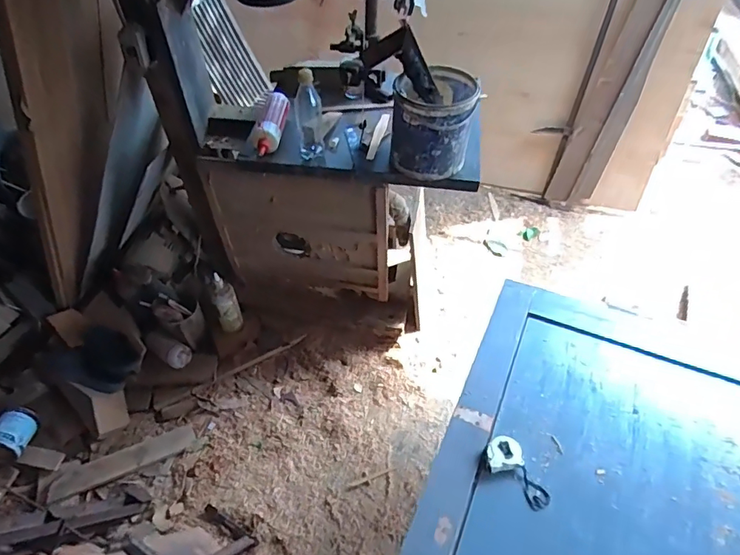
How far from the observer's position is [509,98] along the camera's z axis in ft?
7.523

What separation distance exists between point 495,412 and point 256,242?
0.964m

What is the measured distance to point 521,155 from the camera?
8.010ft

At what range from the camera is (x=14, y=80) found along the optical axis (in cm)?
110.5

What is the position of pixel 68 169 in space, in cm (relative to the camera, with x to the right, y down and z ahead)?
(-95.7, -34.1, 141.1)

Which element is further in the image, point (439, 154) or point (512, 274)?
point (512, 274)

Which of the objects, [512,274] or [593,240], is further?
[593,240]

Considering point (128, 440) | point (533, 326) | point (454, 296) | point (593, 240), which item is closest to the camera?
point (533, 326)

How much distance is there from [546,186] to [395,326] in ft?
4.078

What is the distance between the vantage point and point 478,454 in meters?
1.017

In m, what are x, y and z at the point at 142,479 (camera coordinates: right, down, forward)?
(-0.729, 0.648, 1.449)

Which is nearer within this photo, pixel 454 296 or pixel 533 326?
pixel 533 326

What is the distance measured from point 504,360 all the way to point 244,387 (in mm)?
943

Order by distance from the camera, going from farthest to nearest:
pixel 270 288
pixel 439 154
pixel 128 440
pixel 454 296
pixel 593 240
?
pixel 593 240 → pixel 454 296 → pixel 270 288 → pixel 128 440 → pixel 439 154

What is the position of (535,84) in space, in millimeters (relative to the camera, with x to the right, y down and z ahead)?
(764, -903, 2276)

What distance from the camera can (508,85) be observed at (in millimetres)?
2264

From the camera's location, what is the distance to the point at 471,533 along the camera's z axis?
92.5 cm

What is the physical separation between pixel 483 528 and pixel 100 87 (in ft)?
5.215

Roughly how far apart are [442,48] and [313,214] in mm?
1177

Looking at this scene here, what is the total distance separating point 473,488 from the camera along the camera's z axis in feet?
3.197

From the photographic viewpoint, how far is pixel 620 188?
7.972 ft

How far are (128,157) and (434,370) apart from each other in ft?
4.349

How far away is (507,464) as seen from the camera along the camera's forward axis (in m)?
0.986
